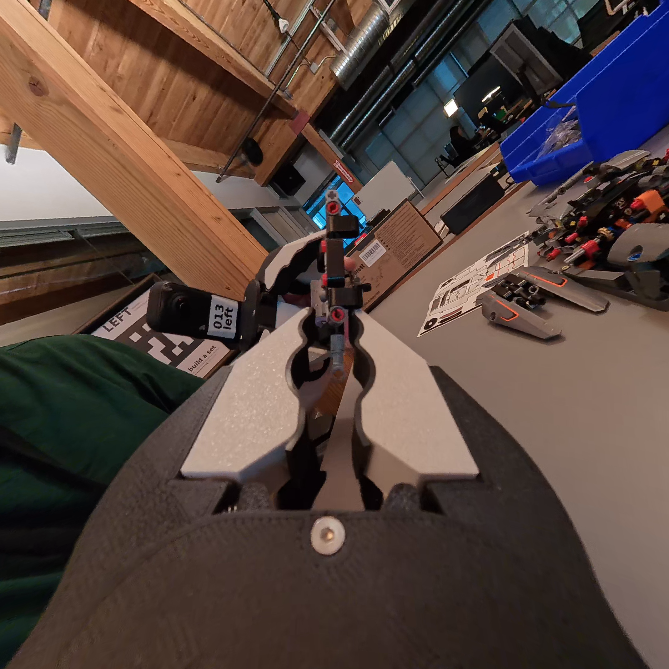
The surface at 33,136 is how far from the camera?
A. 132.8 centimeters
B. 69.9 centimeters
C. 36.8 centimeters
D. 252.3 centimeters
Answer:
B
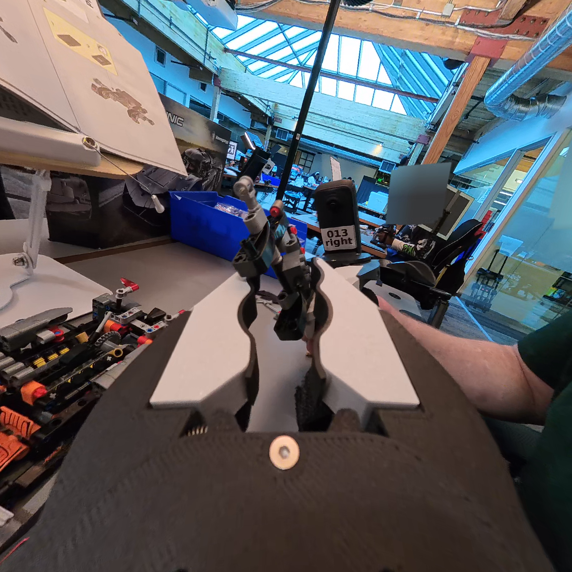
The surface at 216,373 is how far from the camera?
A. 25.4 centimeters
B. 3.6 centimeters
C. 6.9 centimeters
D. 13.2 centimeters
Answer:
C
